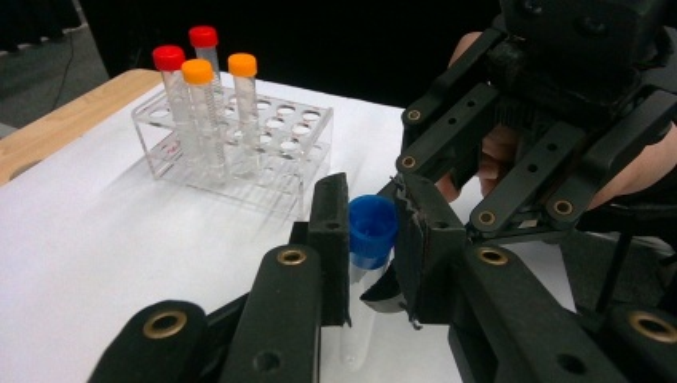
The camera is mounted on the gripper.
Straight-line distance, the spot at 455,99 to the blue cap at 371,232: 8 centimeters.
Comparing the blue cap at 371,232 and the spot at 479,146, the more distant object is the spot at 479,146.
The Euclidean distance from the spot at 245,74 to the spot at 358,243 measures 21 centimeters.
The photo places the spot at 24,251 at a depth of 26 centimeters.
